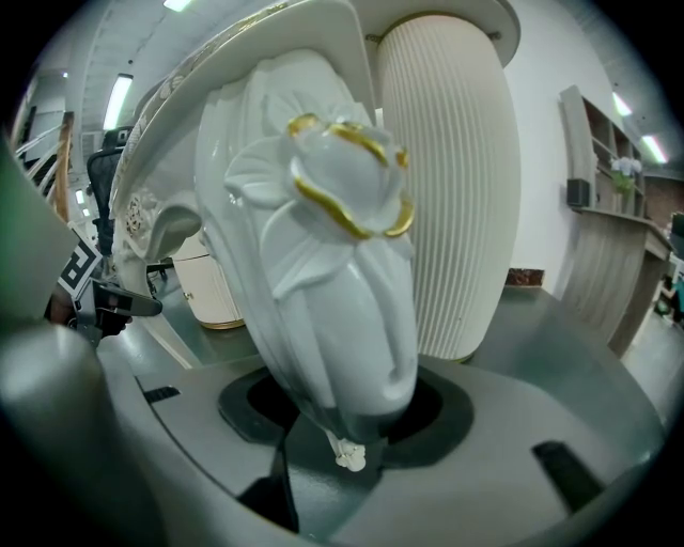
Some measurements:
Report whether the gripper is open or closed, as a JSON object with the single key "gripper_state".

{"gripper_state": "open"}

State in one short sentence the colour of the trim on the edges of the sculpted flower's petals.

The trim on the petal edges is gold.

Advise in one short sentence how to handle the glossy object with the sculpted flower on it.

Hold it gently and steadily by its smooth sides, taking care not to knock or scratch the raised petals.

From where this photo was taken, how far away is the fluted pedestal near [449, 182]? Measure in mm. Just the number.

143

Need the camera-distance difference: the point at [212, 265] minus the point at [426, 340]. Measure in mm. Just the number.

92

Depth of the point at [457, 266] from the viewer? Measure in mm. Just the number.

169

Less than 200 millimeters between the lens and the point at [212, 290]?

No.

